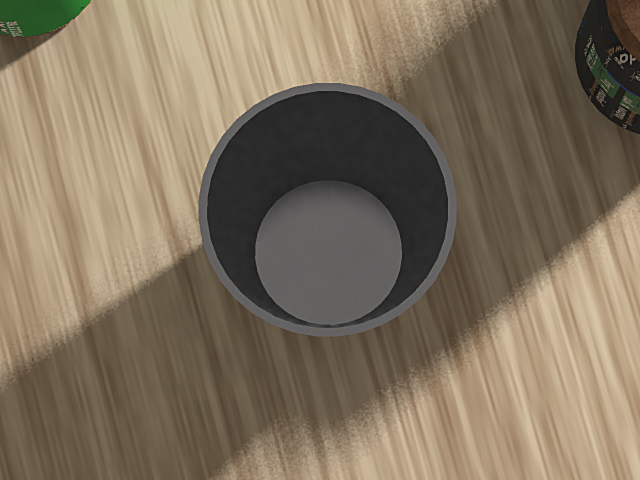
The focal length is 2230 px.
Need depth of the cup at (x=327, y=209) from the camera. [metres] Round it. -> about 0.87 meters
If you measured straight from the surface at (x=625, y=117) to the cup at (x=327, y=209) with a ruler, what would you get? [metres] Round it. -> about 0.12 meters
Determine whether the surface at (x=241, y=349) is located at a distance greater than 1 meter from the camera. -> no
The surface at (x=241, y=349) from the surface at (x=280, y=174), distance? [metres] Round it. -> about 0.07 meters
Estimate how far the surface at (x=403, y=119) lies from the surface at (x=170, y=141) in the physical scene. [metres] Round it. -> about 0.13 meters
